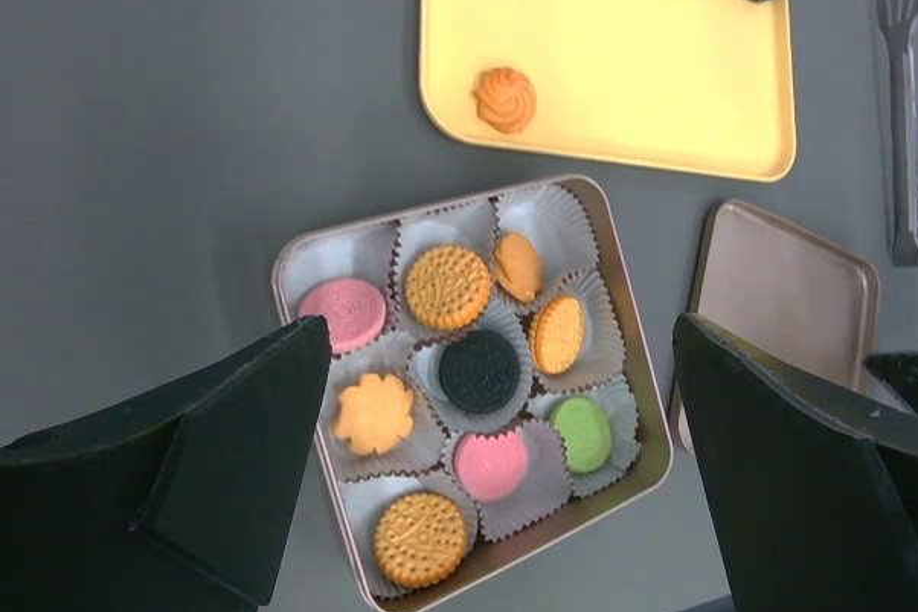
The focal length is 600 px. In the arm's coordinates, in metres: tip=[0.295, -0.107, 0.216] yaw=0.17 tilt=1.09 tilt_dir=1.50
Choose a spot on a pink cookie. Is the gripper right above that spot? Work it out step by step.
Pink cookie: at (351, 304)
Where the gripper would land: (365, 340)
Error right in the image: about -0.006 m
Error up in the image: about 0.017 m
Image right, in the arm's axes = (cos(yaw), sin(yaw)) = (cos(0.17), sin(0.17)) = (0.986, 0.169)
Image up, in the arm's axes = (-sin(yaw), cos(yaw)) = (-0.169, 0.986)
Move = error right * image right + error up * image up = -0.006 * (0.986, 0.169) + 0.017 * (-0.169, 0.986) = (-0.009, 0.016) m
Target = tip + move = (0.295, -0.107) + (-0.009, 0.016) = (0.286, -0.091) m
Length of the move = sqrt((-0.009)^2 + 0.016^2) = 0.018 m
Lined up (within 0.02 m)? 0.018 < 0.02, so yes
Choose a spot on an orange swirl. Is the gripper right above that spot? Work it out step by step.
Orange swirl: at (507, 95)
Where the gripper would land: (365, 340)
Error right in the image: about 0.083 m
Error up in the image: about 0.149 m
Image right, in the arm's axes = (cos(yaw), sin(yaw)) = (cos(0.17), sin(0.17)) = (0.986, 0.169)
Image up, in the arm's axes = (-sin(yaw), cos(yaw)) = (-0.169, 0.986)
Move = error right * image right + error up * image up = 0.083 * (0.986, 0.169) + 0.149 * (-0.169, 0.986) = (0.057, 0.161) m
Target = tip + move = (0.295, -0.107) + (0.057, 0.161) = (0.352, 0.054) m
Length of the move = sqrt(0.057^2 + 0.161^2) = 0.171 m
Lined up (within 0.02 m)? 0.171 >= 0.02, so no
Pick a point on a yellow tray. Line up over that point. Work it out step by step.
Yellow tray: at (656, 72)
Where the gripper would land: (365, 340)
Error right in the image: about 0.209 m
Error up in the image: about 0.193 m
Image right, in the arm's axes = (cos(yaw), sin(yaw)) = (cos(0.17), sin(0.17)) = (0.986, 0.169)
Image up, in the arm's axes = (-sin(yaw), cos(yaw)) = (-0.169, 0.986)
Move = error right * image right + error up * image up = 0.209 * (0.986, 0.169) + 0.193 * (-0.169, 0.986) = (0.173, 0.226) m
Target = tip + move = (0.295, -0.107) + (0.173, 0.226) = (0.468, 0.119) m
Length of the move = sqrt(0.173^2 + 0.226^2) = 0.285 m
Lined up before the move (within 0.02 m)? 0.285 >= 0.02, so no
